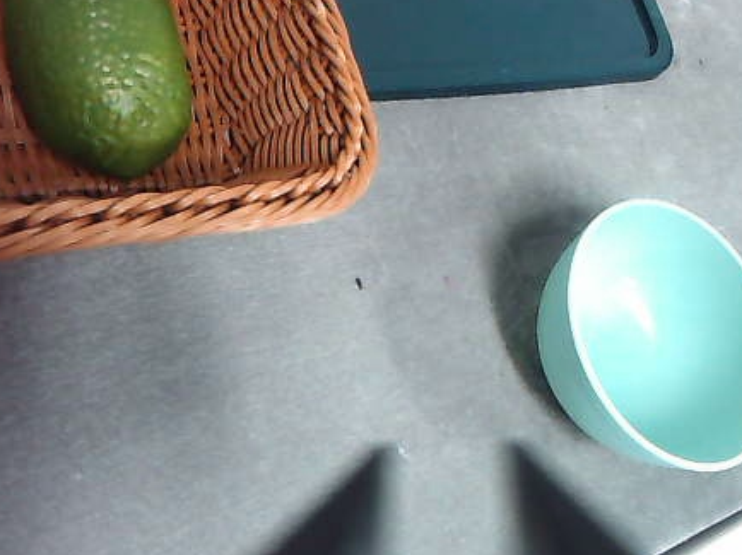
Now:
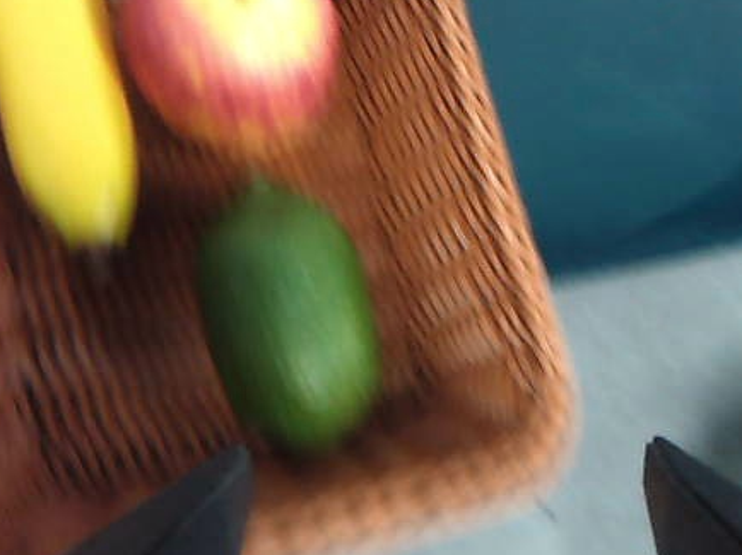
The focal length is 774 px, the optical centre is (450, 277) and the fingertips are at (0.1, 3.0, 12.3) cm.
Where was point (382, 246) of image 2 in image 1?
[196, 33]
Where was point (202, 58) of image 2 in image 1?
out of view
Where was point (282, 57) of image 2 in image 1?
out of view
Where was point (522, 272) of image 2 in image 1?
[332, 35]
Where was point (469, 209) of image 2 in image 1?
out of view
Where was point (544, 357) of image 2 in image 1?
[348, 103]
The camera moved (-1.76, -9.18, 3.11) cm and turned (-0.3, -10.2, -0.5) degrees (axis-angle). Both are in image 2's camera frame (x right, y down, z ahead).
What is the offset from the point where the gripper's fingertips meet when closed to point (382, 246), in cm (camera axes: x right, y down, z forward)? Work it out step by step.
In image 1: (196, 33)
Lens distortion: small
With the camera's turn undone = (196, 33) rotated by (0.3, 10.2, 0.5) degrees = (343, 37)
Parallax in y = 37 - 246 = -209 px
Pixels from centre = 37 - 277 = -240 px
Depth = (focal length * move down - pixels from centre * move ahead) / parallax = (774 * (-9.18) - (-240) * 3.11) / (-209) = (-7105.32 - (-746.4)) / (-209) = -6358.92 / (-209) = 30.4 cm
Right of the camera = (x - centre x) * depth / focal length = (382 - 450) * 30.4 / 774 = -2.7 cm
Down from the camera = (y - centre y) * depth / focal length = (246 - 277) * 30.4 / 774 = -1.2 cm
From the fingertips = (right, down, depth) - fingertips = (-2.7, -1.2, 30.4) - (0.1, 3.0, 12.3) = (-2.8, -4.2, 18.1) cm
Would closing now pinch that exact spot? no
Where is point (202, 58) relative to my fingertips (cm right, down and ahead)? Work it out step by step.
In image 1: out of view, so can't triangulate
Depth ≈ 24.0 cm
Right of the camera = (x - centre x) * depth / focal length = (202 - 450) * 24.0 / 774 = -7.7 cm
Down from the camera = (y - centre y) * depth / focal length = (58 - 277) * 24.0 / 774 = -6.8 cm
From the fingertips = (right, down, depth) - fingertips = (-7.7, -6.8, 24.0) - (0.1, 3.0, 12.3) = (-7.8, -9.8, 11.7) cm
Would closing now pinch that exact spot? no
